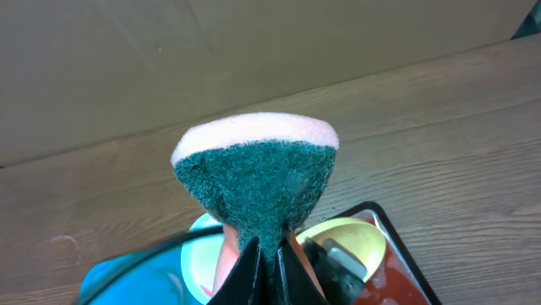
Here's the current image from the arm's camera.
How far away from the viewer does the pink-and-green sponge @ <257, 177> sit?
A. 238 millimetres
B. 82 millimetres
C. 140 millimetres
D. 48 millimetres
B. 82 millimetres
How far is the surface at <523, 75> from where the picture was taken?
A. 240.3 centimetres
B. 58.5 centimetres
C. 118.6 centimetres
B. 58.5 centimetres
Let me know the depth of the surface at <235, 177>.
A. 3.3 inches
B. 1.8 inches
A. 3.3 inches
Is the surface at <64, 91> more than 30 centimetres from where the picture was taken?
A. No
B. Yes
B. Yes
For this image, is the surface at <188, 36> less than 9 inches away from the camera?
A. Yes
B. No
B. No
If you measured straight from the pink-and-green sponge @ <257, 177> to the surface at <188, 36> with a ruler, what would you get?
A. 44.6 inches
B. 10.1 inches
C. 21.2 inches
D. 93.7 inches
C. 21.2 inches
